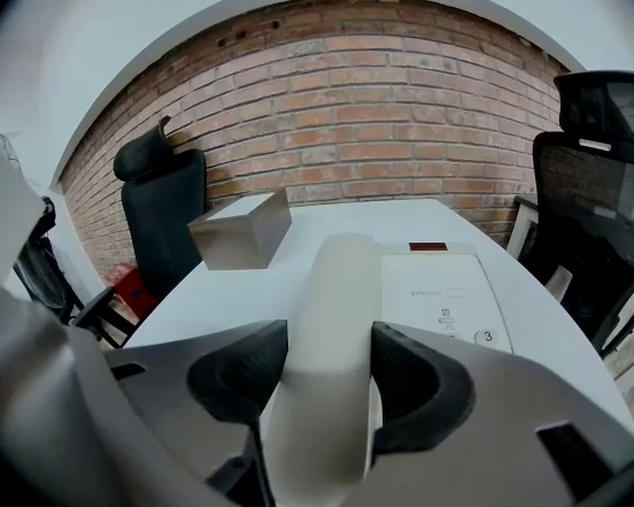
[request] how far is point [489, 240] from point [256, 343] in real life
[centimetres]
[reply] About 41.8 centimeters
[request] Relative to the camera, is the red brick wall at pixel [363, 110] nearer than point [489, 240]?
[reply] Nope
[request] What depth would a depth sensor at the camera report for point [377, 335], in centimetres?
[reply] About 8.7 centimeters
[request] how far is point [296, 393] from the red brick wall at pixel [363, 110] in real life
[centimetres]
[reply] About 62.1 centimeters
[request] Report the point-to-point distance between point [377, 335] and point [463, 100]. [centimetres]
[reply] About 73.9 centimeters
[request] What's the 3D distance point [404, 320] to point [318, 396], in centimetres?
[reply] About 7.5 centimeters
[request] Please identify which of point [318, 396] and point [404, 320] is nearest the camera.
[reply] Point [318, 396]
